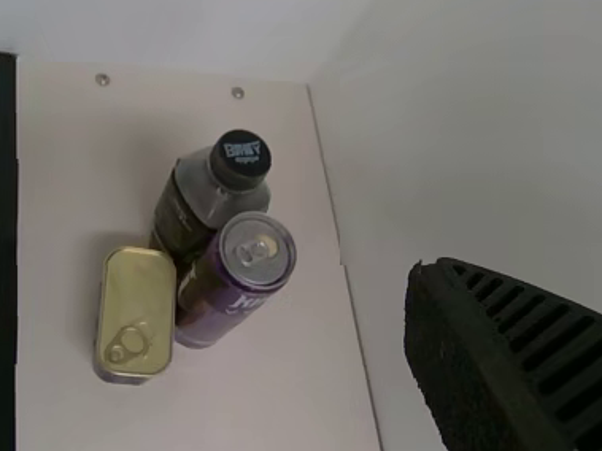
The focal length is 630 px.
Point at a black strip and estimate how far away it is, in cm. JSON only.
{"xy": [7, 167], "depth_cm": 53.6}
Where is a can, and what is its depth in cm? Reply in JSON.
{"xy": [246, 264], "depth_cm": 40.3}
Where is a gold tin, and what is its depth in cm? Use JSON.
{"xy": [137, 288], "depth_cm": 48.0}
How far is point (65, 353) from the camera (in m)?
0.49
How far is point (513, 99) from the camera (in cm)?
42.2
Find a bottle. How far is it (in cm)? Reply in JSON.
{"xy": [215, 183], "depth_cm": 43.2}
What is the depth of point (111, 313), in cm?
46.7
